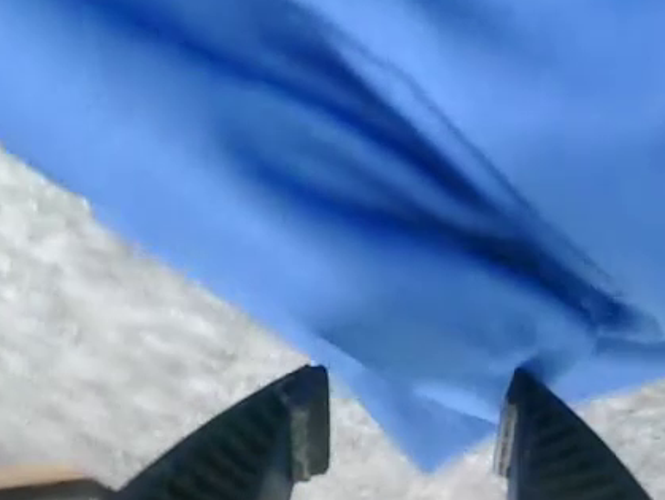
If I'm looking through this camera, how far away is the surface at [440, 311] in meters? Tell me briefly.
0.122 metres, roughly.
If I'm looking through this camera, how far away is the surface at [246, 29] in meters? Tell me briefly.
0.112 metres, roughly.
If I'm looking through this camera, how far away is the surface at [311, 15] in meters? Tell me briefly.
0.108 metres, roughly.
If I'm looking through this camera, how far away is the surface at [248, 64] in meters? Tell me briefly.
0.116 metres, roughly.
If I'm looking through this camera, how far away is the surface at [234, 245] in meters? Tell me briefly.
0.127 metres, roughly.
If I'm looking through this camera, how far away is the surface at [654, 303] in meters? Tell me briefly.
0.118 metres, roughly.
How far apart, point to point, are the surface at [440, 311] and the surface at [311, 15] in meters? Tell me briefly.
roughly 0.052 metres
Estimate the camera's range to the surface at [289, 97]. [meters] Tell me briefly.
0.117 metres.
